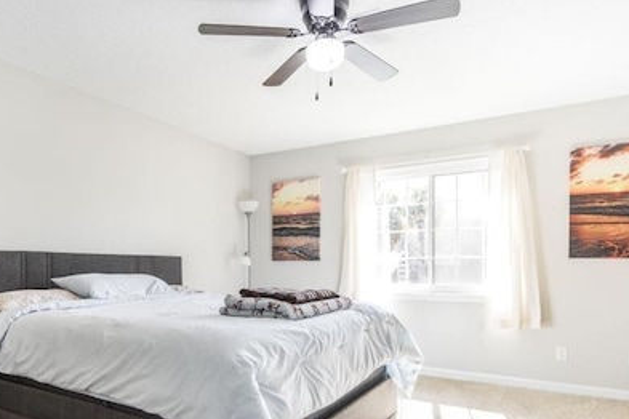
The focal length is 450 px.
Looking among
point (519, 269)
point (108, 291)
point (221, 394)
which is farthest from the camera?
point (519, 269)

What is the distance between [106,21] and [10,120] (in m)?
1.13

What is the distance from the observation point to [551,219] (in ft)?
13.7

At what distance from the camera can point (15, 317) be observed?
233 cm

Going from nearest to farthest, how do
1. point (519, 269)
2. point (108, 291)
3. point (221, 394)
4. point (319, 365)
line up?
point (221, 394) < point (319, 365) < point (108, 291) < point (519, 269)

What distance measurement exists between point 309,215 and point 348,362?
2992 millimetres

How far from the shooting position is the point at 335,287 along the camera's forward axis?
16.3ft

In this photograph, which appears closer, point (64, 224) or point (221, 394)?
point (221, 394)

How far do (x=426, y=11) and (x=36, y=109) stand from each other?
8.99ft

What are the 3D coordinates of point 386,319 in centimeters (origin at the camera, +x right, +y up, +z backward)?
(46, -72, -293)

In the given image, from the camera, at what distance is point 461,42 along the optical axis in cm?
302

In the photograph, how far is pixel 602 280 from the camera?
3976mm

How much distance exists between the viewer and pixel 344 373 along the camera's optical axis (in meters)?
2.28

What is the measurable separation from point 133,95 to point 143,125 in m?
0.50

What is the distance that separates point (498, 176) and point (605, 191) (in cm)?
81

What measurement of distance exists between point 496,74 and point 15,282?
12.1 feet

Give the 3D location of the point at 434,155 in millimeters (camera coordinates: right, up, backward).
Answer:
(1161, 501, -4694)

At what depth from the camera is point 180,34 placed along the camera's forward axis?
9.10 feet

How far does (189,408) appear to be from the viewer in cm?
162

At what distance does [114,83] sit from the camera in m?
3.48

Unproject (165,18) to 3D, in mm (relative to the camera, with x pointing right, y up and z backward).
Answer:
(-848, 1061, -2603)

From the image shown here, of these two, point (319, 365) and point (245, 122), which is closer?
point (319, 365)
